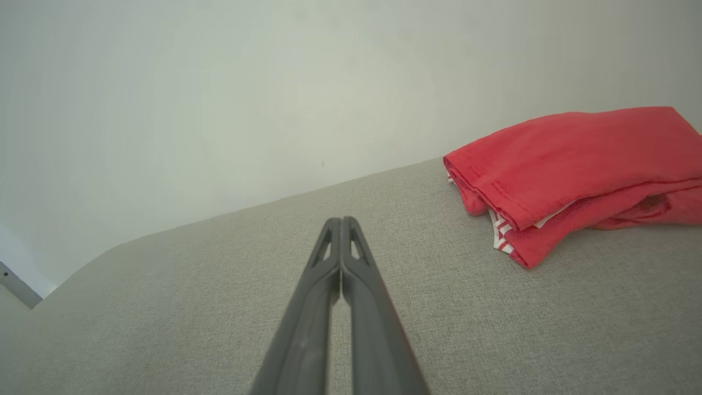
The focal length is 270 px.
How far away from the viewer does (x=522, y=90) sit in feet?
1.807

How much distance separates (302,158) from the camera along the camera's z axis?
656 mm

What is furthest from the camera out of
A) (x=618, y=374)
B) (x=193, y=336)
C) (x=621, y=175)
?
(x=193, y=336)

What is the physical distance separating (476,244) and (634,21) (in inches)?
24.12

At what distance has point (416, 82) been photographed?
558 mm

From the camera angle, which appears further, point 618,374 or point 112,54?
point 112,54

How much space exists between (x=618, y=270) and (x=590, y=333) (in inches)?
2.57

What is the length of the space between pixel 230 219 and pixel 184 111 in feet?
1.056

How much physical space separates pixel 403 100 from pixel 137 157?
2.224 feet

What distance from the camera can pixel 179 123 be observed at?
2.093 ft

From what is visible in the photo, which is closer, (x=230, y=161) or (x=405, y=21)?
(x=405, y=21)

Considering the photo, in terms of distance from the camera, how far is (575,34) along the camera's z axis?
496 millimetres

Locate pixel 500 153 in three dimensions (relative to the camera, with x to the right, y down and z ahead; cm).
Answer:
(16.6, -7.1, 29.8)

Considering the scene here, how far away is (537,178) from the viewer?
244mm

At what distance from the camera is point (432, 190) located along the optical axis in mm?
368

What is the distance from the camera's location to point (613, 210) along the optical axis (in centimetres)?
21.7

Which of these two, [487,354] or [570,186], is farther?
[570,186]

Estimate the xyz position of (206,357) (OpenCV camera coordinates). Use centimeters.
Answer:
(-13.2, 12.9, 24.6)

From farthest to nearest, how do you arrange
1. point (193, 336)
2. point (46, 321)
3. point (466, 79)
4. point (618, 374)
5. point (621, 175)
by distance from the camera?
point (466, 79) → point (46, 321) → point (193, 336) → point (621, 175) → point (618, 374)

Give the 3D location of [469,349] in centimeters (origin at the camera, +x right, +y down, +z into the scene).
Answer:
(8.3, 9.2, 18.6)

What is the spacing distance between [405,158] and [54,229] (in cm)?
110.7

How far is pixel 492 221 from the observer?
278mm

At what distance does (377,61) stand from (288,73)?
0.188 metres
